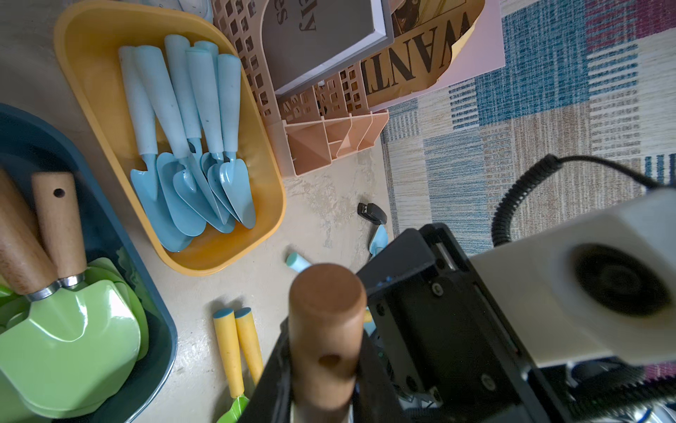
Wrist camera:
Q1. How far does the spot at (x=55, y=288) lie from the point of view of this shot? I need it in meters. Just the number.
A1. 0.177

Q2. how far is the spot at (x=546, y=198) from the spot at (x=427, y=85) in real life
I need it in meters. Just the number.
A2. 0.409

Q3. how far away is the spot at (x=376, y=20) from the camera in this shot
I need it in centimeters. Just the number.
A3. 23.4

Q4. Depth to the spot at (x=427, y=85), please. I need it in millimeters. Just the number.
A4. 384

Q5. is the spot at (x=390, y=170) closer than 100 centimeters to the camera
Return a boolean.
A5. True

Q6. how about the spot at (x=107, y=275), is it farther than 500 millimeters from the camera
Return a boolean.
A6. False

